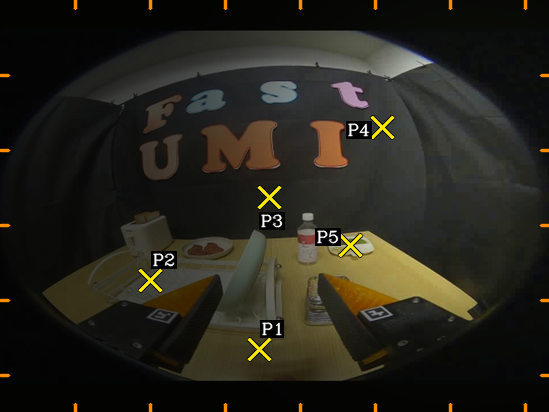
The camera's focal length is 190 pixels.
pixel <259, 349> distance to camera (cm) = 21.6
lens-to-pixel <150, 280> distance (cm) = 40.6
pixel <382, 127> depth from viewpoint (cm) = 74.6
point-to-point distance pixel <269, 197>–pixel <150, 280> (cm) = 59.3
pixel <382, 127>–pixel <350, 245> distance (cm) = 67.9
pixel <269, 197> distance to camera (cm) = 81.2
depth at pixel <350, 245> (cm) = 60.4
